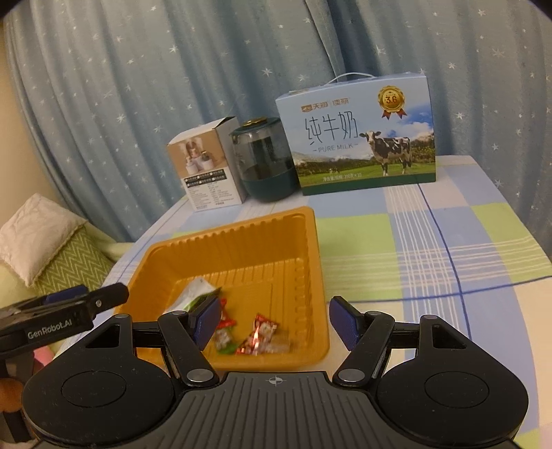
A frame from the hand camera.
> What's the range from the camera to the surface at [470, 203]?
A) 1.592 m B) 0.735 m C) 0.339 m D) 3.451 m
C
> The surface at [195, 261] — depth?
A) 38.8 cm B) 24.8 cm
A
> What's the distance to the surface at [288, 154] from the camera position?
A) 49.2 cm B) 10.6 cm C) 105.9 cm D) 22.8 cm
A
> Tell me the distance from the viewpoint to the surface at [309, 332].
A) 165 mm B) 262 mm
B
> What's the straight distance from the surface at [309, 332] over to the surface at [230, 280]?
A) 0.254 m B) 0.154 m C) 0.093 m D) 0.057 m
B
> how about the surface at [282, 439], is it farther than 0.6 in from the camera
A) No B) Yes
B
